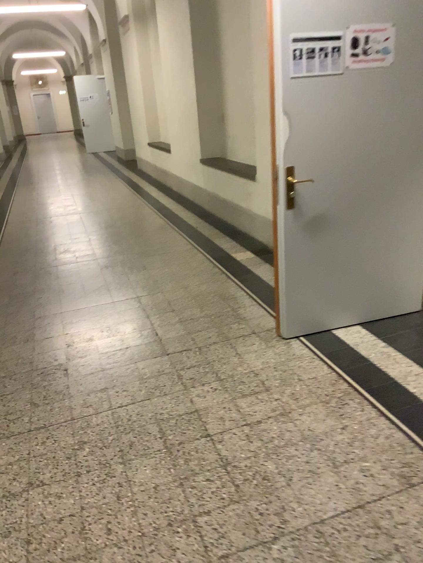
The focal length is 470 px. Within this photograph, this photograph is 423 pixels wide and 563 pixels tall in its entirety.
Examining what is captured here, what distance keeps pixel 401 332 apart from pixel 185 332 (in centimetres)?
137

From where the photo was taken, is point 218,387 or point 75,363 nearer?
point 218,387

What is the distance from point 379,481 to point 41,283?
3.25 metres

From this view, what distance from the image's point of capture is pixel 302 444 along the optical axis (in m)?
2.06

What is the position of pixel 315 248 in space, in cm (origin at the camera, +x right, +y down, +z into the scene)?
(62, -16, 277)

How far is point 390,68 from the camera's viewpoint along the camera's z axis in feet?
8.26

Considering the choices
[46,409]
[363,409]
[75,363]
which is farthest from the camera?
[75,363]

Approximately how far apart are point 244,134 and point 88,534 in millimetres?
4057

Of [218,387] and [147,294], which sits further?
[147,294]

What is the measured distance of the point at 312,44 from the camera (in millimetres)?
2350

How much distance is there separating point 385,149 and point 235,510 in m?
2.06

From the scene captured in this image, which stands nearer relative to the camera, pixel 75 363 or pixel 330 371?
pixel 330 371

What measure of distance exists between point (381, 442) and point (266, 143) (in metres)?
3.14

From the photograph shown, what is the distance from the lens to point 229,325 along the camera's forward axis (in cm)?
315

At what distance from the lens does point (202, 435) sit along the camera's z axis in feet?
7.11

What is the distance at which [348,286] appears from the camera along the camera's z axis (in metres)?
2.92

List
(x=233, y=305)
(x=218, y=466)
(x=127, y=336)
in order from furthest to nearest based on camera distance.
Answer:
(x=233, y=305)
(x=127, y=336)
(x=218, y=466)

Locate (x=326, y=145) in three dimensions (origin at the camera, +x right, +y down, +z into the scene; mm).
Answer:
(635, -717, 2568)

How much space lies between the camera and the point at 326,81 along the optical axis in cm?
244

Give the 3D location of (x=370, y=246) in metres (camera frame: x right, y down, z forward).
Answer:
(0.98, -0.18, 2.87)

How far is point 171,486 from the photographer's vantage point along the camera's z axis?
1890 millimetres

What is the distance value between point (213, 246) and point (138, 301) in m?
1.39

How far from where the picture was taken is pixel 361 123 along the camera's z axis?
102 inches
